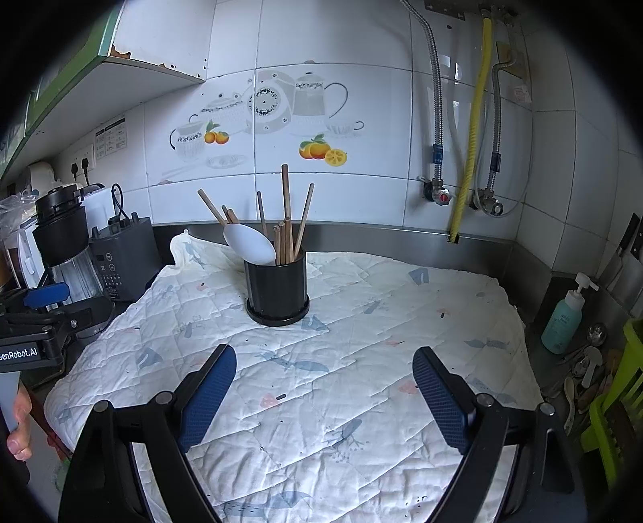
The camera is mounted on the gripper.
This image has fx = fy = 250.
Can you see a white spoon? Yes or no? yes
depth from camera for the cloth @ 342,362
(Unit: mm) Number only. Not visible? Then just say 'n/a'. 337
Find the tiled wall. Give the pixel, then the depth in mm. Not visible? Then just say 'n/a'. 362,101, 407 mm
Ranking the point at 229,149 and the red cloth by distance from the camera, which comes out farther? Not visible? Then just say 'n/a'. n/a
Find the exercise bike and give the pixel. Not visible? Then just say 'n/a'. n/a
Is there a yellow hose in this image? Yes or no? yes
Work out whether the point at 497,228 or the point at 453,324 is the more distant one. point at 497,228
